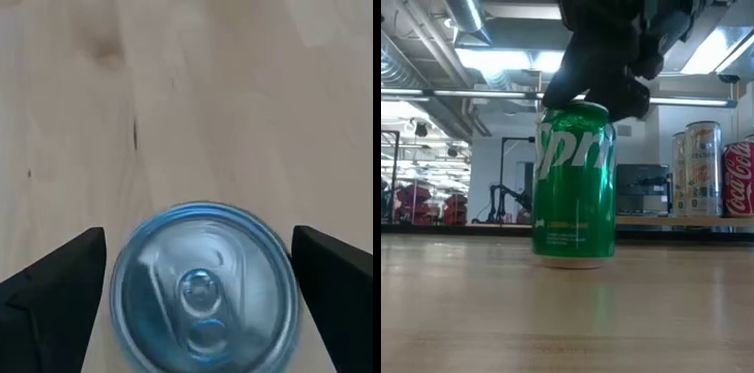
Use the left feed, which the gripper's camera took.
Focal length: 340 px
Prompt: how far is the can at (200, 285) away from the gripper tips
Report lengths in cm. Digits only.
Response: 1.3

